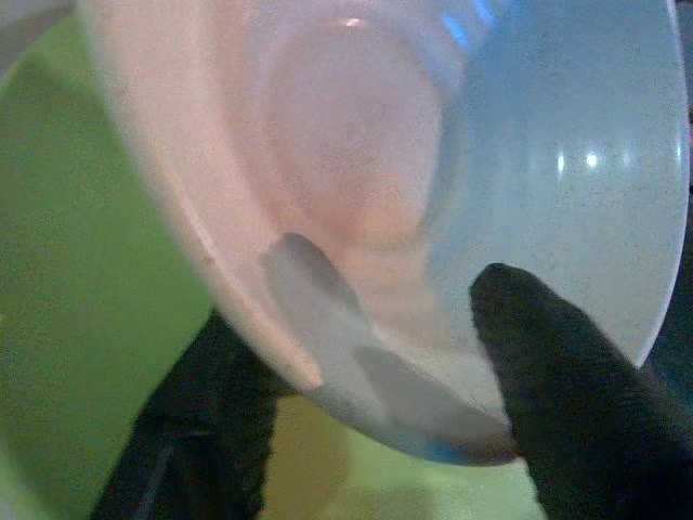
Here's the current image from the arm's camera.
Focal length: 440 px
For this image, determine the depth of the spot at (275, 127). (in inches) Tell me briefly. I'd estimate 4.2 inches.
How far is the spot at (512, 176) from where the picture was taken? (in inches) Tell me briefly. Approximately 6.1 inches.
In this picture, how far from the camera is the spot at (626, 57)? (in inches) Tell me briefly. Somewhere near 5.7 inches.
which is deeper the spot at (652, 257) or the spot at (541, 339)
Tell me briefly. The spot at (652, 257), by depth.
